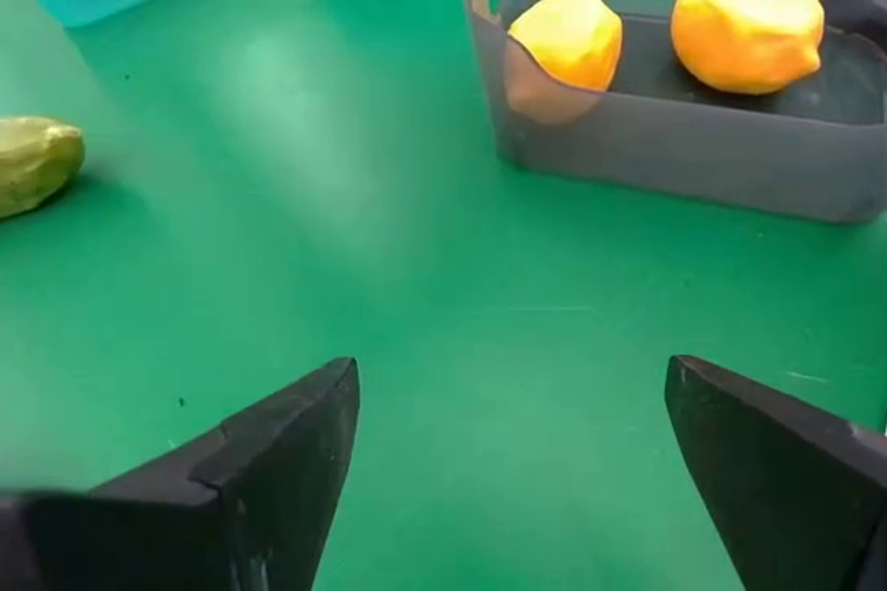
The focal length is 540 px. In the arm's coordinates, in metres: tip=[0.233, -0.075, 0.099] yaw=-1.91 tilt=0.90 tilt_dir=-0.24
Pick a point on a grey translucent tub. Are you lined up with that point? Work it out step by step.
Grey translucent tub: at (820, 150)
Going straight down, the gripper lands at: (521, 492)
Offset right in the picture ≈ 0.122 m
Offset up in the picture ≈ 0.114 m
Picture right, in the arm's axes = (cos(yaw), sin(yaw)) = (cos(-1.91), sin(-1.91)) = (-0.333, -0.943)
Picture up, in the arm's axes = (-sin(yaw), cos(yaw)) = (0.943, -0.333)
Move = offset right · picture right + offset up · picture up = 0.122 · (-0.333, -0.943) + 0.114 · (0.943, -0.333) = (0.067, -0.153) m
Goal = tip + move = (0.233, -0.075) + (0.067, -0.153) = (0.300, -0.228) m
Length of the move = √(0.067² + (-0.153)²) = 0.167 m
Lined up (within 0.02 m)? 0.167 ≥ 0.02, so no
